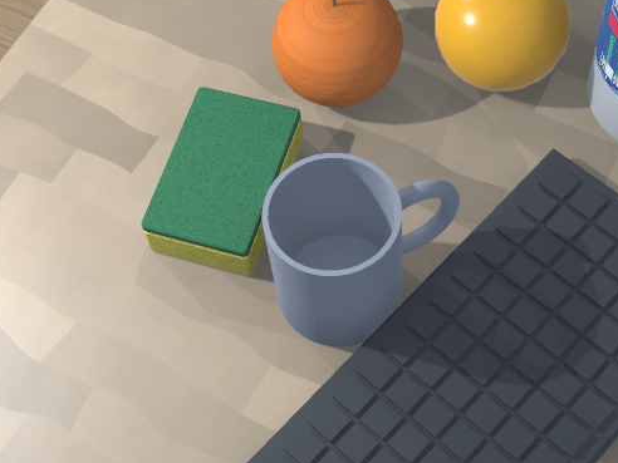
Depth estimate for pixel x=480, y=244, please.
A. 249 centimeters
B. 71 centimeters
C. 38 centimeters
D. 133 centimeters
B
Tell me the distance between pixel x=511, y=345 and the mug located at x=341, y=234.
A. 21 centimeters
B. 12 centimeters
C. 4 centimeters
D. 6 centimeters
B
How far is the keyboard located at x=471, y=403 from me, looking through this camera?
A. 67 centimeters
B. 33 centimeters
A
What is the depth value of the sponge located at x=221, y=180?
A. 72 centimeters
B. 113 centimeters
A
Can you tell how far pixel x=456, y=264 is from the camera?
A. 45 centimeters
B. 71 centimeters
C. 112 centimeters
B
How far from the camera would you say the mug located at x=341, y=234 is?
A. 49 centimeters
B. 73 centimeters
B
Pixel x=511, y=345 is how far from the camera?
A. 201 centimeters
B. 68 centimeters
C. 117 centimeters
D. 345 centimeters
B
